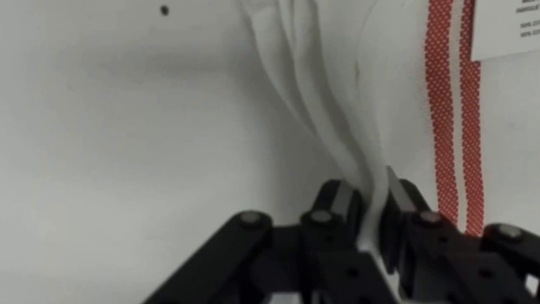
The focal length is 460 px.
**how about point 15,66, is it farther than 30 cm from the camera**
no

**Which of the two, point 121,2 or point 248,259, is further from the camera?**
point 121,2

**How far is point 113,84 away from point 217,303 (cm)?**
9.4 cm

**Straight-line distance, point 381,31 to point 500,119 (cm)?**
6.4 cm

**At what distance from the camera does point 381,31 appear (cm)?**
14.7 cm

**Depth order question: does point 217,303 come after point 113,84 going away from the camera?**
no

**How much distance separates the camera from point 500,119 (cm)?**
17.4 cm

